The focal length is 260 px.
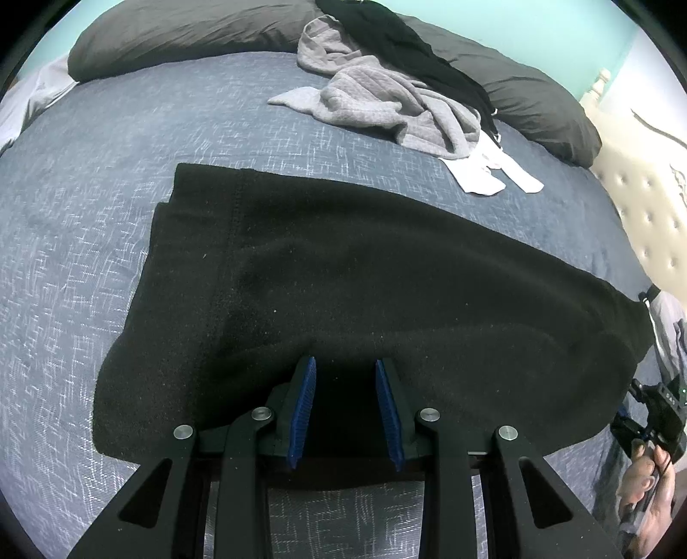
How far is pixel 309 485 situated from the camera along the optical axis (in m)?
0.111

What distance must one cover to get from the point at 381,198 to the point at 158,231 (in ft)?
0.508

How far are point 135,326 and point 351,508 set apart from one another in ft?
0.501

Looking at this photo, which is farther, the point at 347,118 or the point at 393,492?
the point at 347,118

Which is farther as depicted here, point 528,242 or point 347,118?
point 528,242

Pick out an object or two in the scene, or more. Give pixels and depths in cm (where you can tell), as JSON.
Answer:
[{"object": "black garment", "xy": [365, 310], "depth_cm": 15.5}, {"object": "blue-grey bed", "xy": [86, 206]}, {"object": "dark pillows", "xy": [180, 38]}]

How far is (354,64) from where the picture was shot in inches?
14.06

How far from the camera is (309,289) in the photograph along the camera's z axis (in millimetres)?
150

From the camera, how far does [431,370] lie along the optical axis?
0.493 feet

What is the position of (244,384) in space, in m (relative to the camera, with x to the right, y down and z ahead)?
(-0.049, 0.044, 0.118)

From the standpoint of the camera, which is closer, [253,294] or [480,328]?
[253,294]

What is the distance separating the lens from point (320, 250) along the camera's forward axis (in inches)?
6.28

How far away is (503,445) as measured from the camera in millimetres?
60

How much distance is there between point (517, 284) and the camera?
0.200 metres

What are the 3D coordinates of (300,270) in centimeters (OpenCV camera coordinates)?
(-2.6, -1.4, 15.2)

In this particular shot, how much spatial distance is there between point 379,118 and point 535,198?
0.330 metres

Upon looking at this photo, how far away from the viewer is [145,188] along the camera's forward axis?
17.0 cm

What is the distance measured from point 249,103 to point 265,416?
36.8cm
